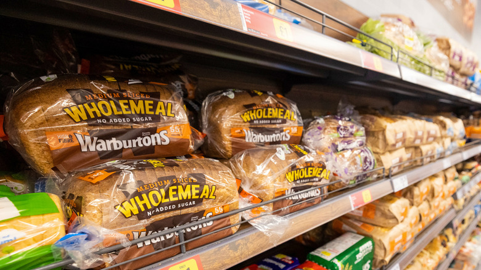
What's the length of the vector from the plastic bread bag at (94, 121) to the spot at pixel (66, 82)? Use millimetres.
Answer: roughly 63 millimetres
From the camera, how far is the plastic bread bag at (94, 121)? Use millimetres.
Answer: roughly 412 millimetres
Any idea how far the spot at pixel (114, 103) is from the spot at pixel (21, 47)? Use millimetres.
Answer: roughly 205 millimetres
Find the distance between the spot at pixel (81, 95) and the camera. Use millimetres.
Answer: roughly 410 millimetres
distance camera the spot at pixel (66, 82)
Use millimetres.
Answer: roughly 411 millimetres
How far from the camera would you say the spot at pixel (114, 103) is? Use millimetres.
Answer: roughly 430 millimetres
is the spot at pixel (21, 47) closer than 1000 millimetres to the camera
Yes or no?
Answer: yes
